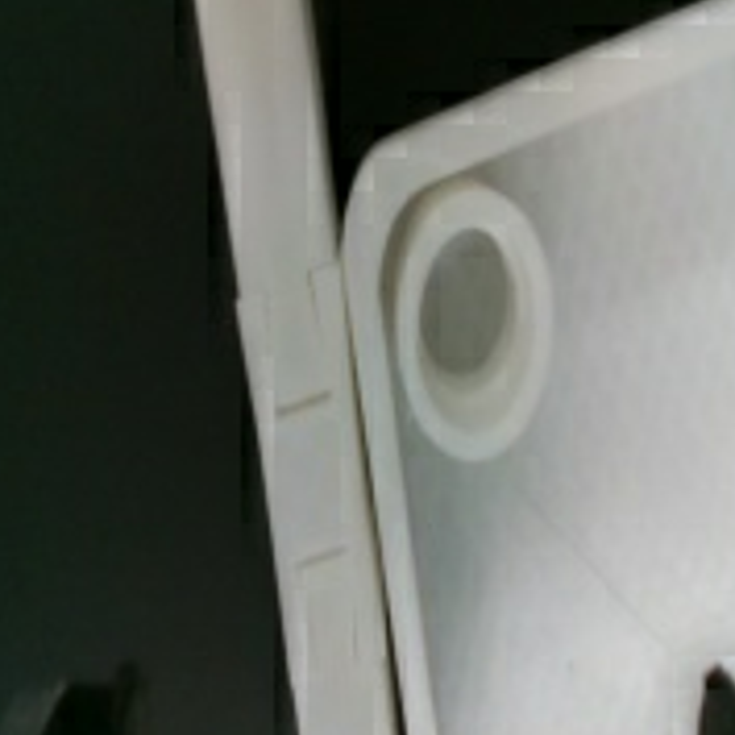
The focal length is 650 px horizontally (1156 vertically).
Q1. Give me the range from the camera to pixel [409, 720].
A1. 15.0 cm

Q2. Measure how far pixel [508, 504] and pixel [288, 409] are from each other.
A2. 6.3 cm

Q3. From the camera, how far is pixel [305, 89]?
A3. 13.5 cm

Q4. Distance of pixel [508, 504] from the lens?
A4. 17.1 cm

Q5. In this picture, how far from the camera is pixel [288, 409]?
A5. 14.2 cm

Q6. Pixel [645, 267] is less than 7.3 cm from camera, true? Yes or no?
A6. No

